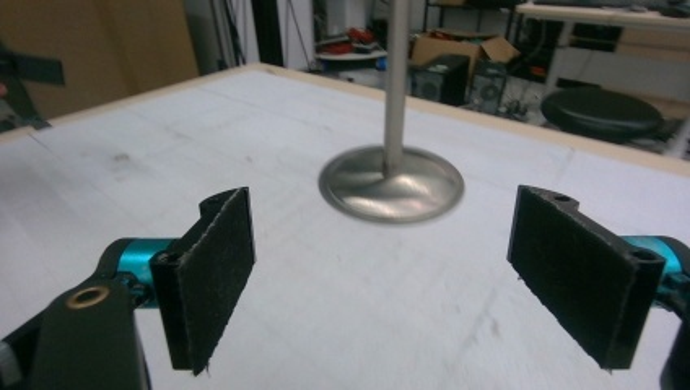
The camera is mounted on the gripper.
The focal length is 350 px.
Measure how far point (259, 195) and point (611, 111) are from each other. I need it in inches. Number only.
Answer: 42.1
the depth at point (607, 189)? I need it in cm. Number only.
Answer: 33.9
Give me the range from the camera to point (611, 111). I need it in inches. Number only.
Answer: 38.5
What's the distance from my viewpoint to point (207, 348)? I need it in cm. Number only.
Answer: 7.3
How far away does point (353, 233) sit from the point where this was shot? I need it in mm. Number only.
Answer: 298
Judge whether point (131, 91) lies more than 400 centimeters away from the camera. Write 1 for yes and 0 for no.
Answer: 0
